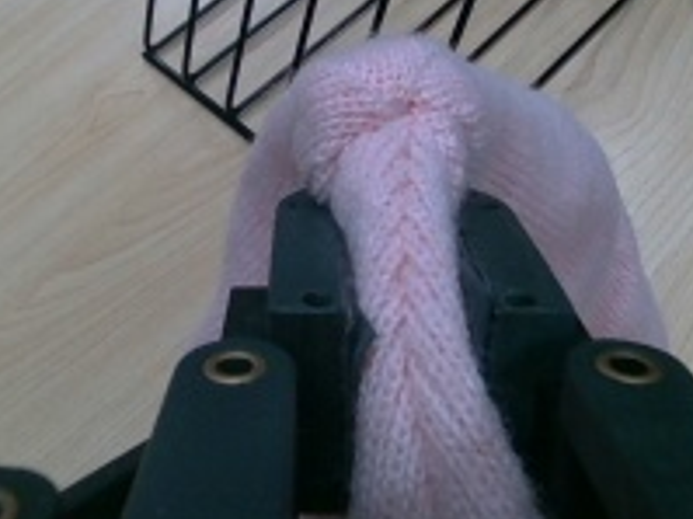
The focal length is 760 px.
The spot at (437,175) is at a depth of 96 mm.
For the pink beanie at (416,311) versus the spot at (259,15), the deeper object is the spot at (259,15).
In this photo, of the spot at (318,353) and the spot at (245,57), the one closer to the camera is the spot at (318,353).
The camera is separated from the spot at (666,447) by 63 mm.
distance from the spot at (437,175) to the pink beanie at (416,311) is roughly 21 mm
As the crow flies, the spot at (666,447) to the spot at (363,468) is 31 mm.
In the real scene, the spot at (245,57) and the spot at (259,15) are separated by 28 mm, point to point.
